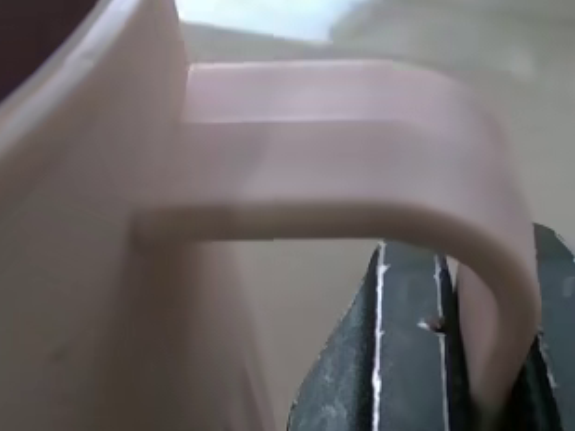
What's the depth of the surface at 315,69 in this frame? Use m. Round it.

about 0.07 m

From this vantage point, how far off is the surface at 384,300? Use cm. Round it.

about 7 cm

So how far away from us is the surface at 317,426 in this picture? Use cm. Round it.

about 6 cm

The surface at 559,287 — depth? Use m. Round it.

about 0.07 m

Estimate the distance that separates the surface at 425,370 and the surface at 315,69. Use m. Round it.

about 0.03 m

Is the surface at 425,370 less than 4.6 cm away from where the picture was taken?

no

